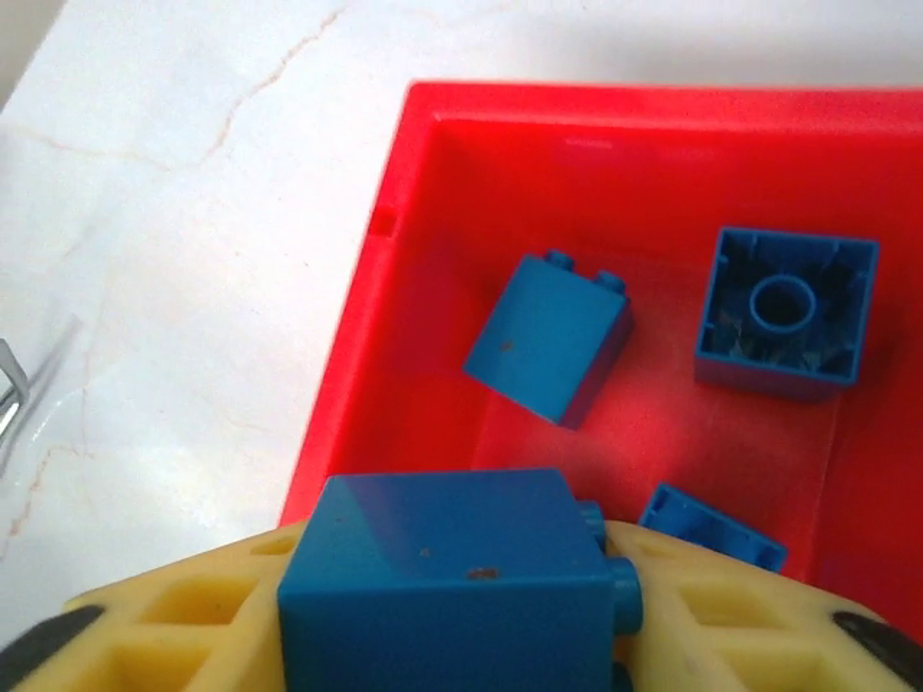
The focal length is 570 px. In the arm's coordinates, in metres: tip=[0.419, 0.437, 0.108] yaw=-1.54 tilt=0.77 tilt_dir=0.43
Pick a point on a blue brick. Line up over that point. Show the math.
Blue brick: pixel (472, 580)
Spot straight below the gripper: (466, 548)
Error right in the picture ≈ 0.012 m
Error up in the picture ≈ 0.001 m
Picture right, in the arm's axes = (cos(yaw), sin(yaw)) = (cos(-1.54), sin(-1.54)) = (0.031, -1.000)
Picture up, in the arm's axes = (-sin(yaw), cos(yaw)) = (1.000, 0.031)
Move = error right · picture right + error up · picture up = 0.012 · (0.031, -1.000) + 0.001 · (1.000, 0.031) = (0.001, -0.012) m
Target = tip + move = (0.419, 0.437) + (0.001, -0.012) = (0.420, 0.425) m
Length of the move = √(0.001² + (-0.012)²) = 0.012 m
Lined up already (within 0.02 m)? 0.012 < 0.02, so yes
